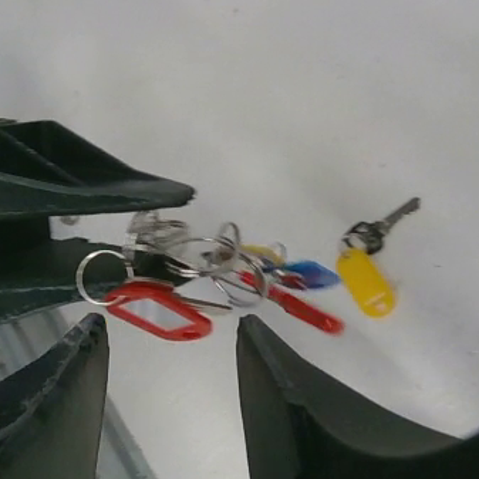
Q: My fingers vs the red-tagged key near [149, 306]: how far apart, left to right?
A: Left: 0.9 cm.
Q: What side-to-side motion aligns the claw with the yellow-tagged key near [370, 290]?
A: Right: 12.0 cm.
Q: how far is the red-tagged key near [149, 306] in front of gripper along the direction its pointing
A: 3.2 cm.
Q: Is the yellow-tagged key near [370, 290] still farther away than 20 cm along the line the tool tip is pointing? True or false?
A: False.
